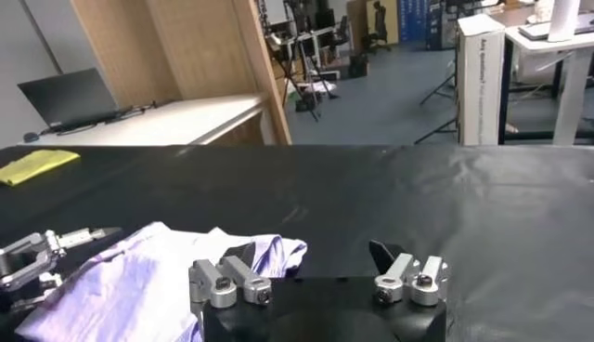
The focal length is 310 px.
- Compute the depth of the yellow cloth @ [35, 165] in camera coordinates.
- 1.022 metres
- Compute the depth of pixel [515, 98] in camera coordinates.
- 2.837 metres
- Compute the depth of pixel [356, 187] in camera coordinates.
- 0.491 metres
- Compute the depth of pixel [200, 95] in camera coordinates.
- 1.808 metres
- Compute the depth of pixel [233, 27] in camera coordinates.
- 1.564 metres
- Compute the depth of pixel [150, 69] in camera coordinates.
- 2.022 metres
